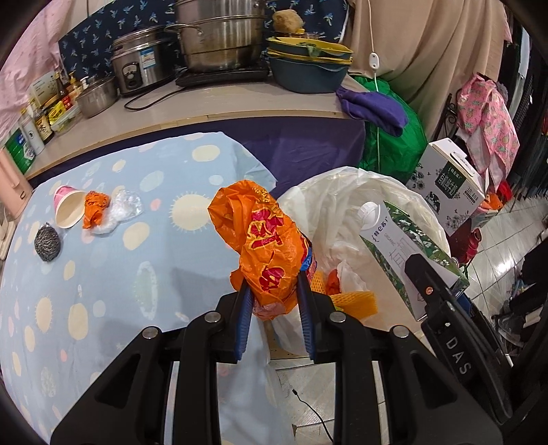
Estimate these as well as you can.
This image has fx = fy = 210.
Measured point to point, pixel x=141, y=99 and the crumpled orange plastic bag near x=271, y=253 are seventy-three centimetres apart.
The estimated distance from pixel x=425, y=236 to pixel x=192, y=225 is twenty-six centimetres.
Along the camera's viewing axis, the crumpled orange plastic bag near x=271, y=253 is ten centimetres out.
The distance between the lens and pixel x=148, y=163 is thirty-three centimetres.
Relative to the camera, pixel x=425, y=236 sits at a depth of fourteen centimetres.
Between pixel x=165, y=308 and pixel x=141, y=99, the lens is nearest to pixel x=165, y=308.
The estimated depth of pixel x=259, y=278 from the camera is ten centimetres.
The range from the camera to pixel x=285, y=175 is sixty-eight centimetres.
